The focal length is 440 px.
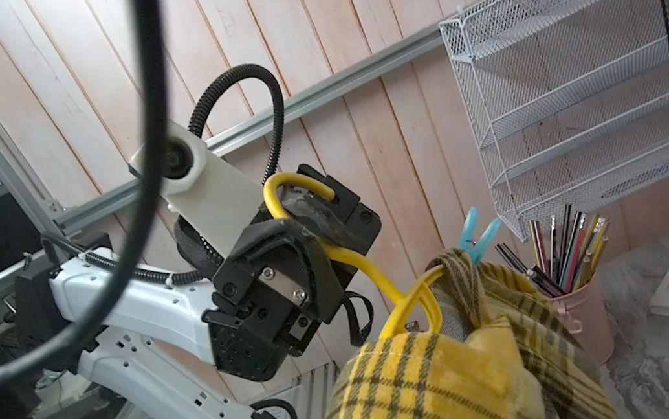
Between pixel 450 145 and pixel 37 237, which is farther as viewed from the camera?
pixel 37 237

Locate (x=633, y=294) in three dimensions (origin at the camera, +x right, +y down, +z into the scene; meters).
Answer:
(0.443, 0.116, 0.590)

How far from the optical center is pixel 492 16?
58.2 cm

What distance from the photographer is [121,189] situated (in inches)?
29.02

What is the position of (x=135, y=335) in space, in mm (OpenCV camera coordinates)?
(-216, 132, 491)

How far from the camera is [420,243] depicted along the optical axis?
76.6 cm

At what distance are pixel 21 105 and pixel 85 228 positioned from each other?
19.0 cm

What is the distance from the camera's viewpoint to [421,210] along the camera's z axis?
752 millimetres

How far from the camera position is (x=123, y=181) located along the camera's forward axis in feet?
2.49

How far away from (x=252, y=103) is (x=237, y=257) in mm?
513

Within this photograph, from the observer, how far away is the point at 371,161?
0.74 metres

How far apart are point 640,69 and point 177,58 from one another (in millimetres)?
668

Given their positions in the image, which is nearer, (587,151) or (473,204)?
(587,151)

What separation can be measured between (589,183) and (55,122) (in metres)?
0.82

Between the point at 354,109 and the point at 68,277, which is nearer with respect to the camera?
the point at 68,277

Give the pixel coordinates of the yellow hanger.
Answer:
(372,274)

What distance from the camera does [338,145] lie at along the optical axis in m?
0.73

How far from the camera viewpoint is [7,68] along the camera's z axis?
72.5 cm
